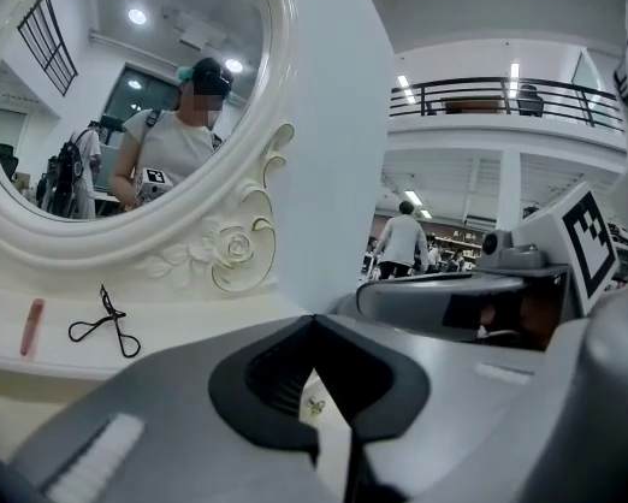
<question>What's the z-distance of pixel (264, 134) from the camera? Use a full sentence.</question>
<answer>Along the camera's viewing axis, pixel (264, 134) is 24.1 centimeters out.</answer>
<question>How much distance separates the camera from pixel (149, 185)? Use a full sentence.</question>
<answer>From where the picture was taken, pixel (149, 185) is about 17.9 centimeters away.</answer>
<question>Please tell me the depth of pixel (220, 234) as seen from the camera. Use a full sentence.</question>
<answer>Relative to the camera, pixel (220, 234) sits at a depth of 24.9 centimeters.</answer>
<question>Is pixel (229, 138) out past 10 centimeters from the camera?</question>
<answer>yes</answer>
